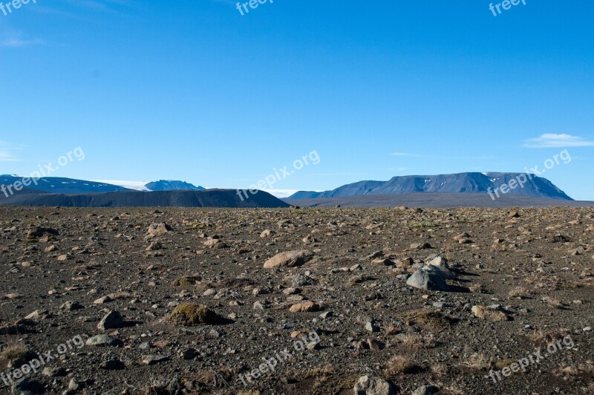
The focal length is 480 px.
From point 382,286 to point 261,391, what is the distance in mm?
5556

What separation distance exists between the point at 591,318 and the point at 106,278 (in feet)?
42.6

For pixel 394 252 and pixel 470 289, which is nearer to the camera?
pixel 470 289

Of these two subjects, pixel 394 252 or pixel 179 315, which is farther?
pixel 394 252

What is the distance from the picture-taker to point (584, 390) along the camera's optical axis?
7.13 metres

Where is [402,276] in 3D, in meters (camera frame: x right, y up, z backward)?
(2.80, -2.10, -12.78)

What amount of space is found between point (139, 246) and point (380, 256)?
10.7 metres

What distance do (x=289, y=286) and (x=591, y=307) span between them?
7.22m

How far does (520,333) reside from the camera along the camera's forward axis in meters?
9.21

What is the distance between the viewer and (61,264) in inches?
669

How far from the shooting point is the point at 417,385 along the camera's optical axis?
7344 mm

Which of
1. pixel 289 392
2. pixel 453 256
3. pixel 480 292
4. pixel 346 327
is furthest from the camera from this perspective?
pixel 453 256

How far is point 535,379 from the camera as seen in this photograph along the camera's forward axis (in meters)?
7.59

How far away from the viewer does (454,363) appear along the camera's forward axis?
8031mm

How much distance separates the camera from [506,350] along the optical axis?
27.8ft

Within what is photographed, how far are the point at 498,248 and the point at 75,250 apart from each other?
54.1ft

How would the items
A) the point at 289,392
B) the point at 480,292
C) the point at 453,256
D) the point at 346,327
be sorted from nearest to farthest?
the point at 289,392 < the point at 346,327 < the point at 480,292 < the point at 453,256

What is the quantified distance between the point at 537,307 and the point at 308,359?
5.80 meters

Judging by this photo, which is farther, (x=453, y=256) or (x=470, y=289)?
(x=453, y=256)

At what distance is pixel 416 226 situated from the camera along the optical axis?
79.0ft

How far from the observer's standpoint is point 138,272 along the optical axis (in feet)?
50.9

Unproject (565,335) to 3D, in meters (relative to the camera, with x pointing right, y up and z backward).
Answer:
(4.96, -2.56, -8.91)

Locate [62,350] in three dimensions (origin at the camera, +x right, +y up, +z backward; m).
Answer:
(-4.15, -2.72, -8.55)
